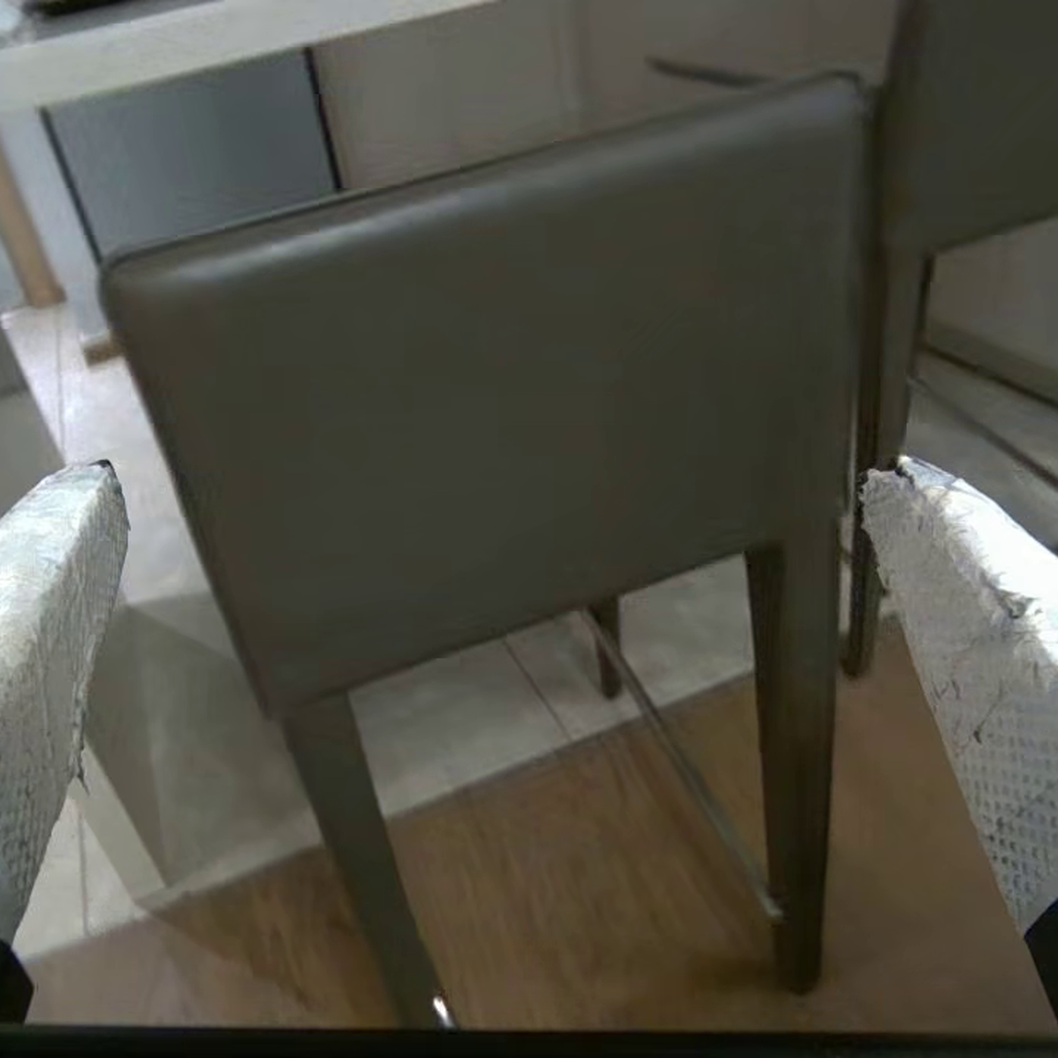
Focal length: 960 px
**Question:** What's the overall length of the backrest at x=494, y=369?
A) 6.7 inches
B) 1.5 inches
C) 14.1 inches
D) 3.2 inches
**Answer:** C) 14.1 inches

